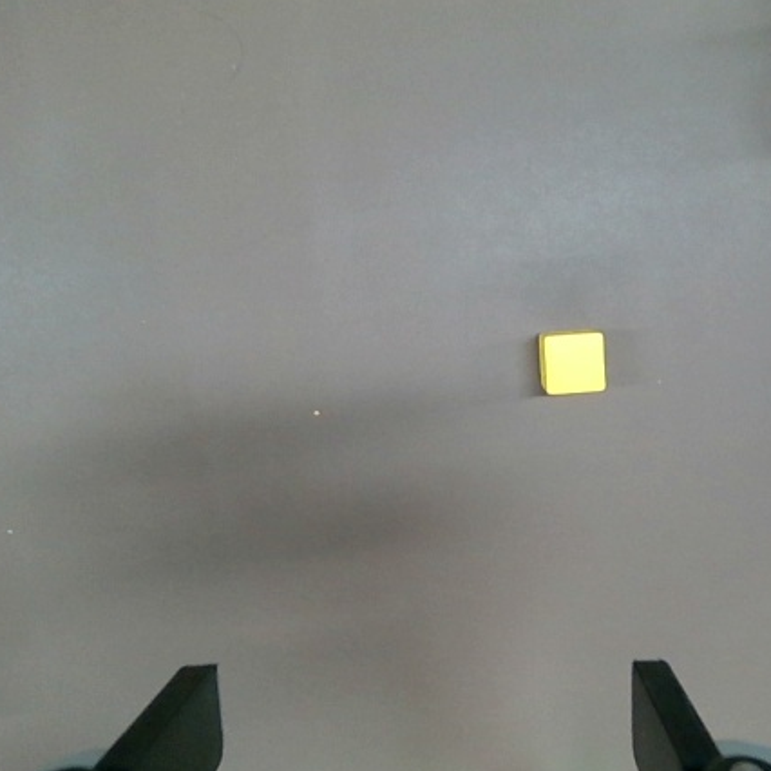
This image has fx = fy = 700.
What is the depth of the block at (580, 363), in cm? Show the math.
Actual size ≈ 5.6 cm
Endpoints: (538, 363), (605, 363)
Apparent size = 605 − 538 = 67 px
Distance from the camera = focal length × actual size ÷ apparent size = 700 × 5.6 ÷ 67 = 58.5 cm
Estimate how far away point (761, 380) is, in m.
0.638
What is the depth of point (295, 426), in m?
0.644
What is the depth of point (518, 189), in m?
0.606
